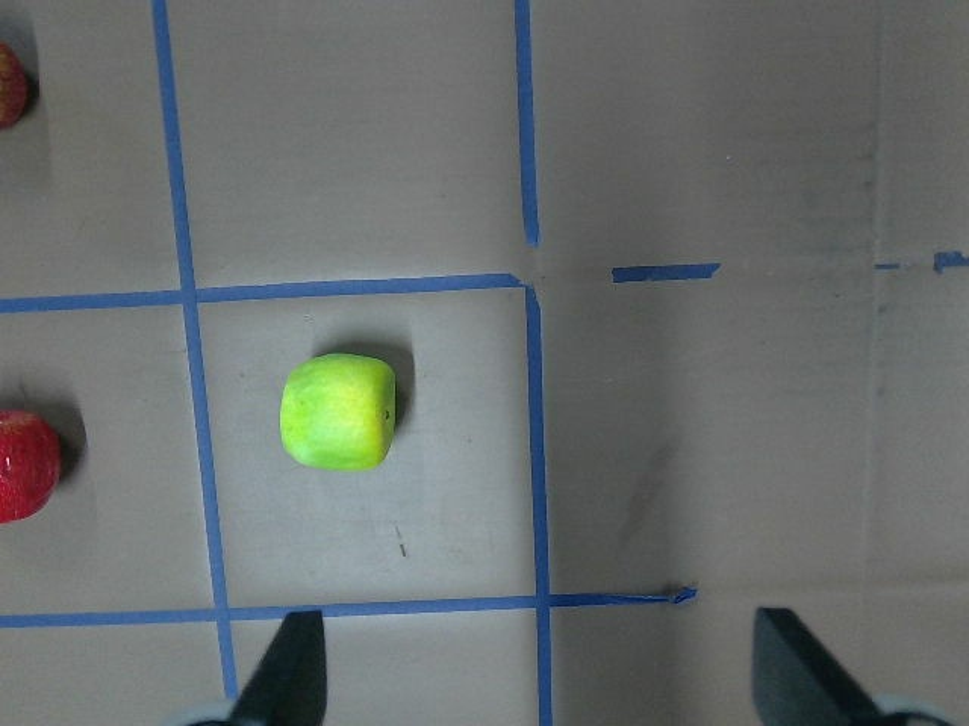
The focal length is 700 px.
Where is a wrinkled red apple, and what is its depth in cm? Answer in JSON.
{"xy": [23, 466], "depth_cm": 45.8}
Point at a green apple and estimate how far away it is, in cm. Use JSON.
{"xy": [339, 412], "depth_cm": 43.2}
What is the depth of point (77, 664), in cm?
53.3
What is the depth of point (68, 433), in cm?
50.6
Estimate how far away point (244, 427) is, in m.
0.504
